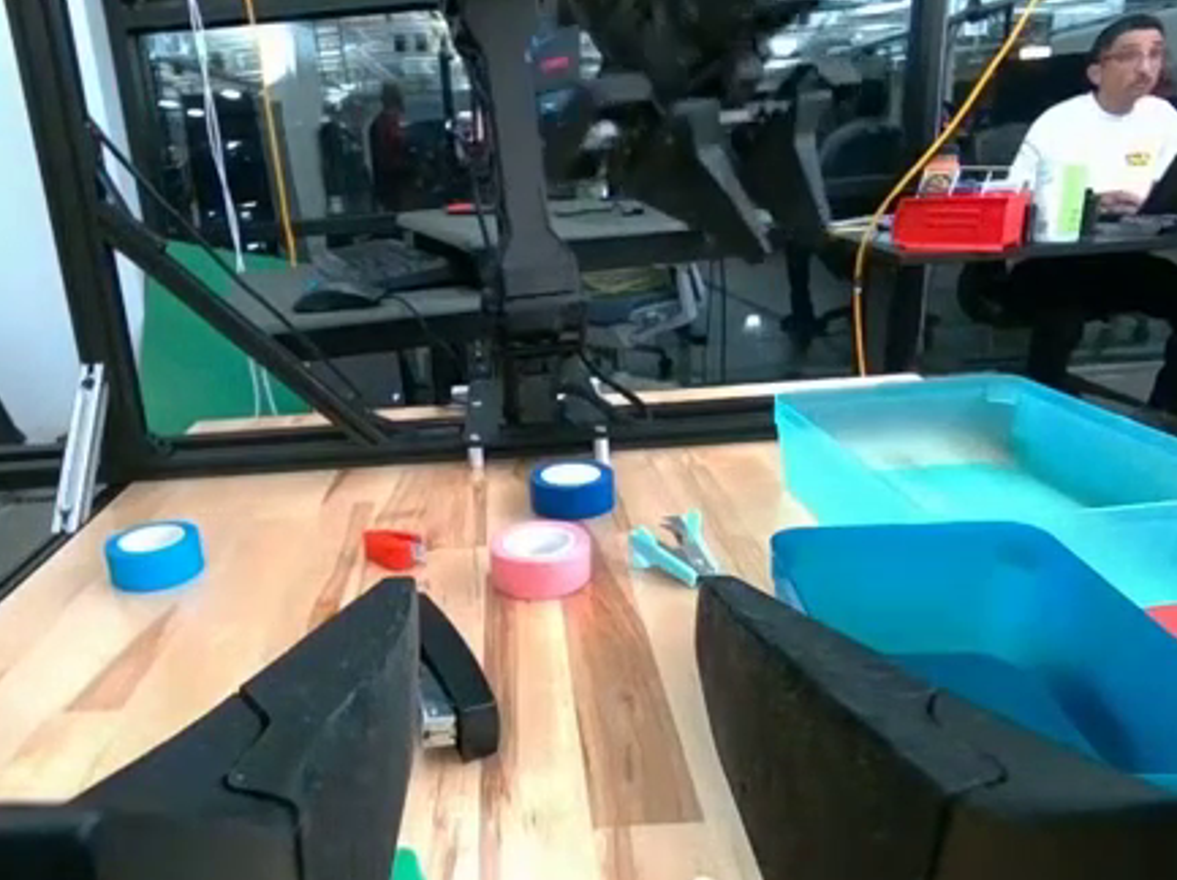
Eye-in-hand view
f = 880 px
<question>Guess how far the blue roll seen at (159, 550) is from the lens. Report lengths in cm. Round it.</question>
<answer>56 cm</answer>
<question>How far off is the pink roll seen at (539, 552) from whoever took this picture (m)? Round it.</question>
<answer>0.55 m</answer>
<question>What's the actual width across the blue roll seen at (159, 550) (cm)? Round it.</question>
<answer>6 cm</answer>
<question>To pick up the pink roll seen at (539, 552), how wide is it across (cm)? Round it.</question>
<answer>6 cm</answer>
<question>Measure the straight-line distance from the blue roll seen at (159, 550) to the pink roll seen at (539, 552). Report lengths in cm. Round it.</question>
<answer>24 cm</answer>
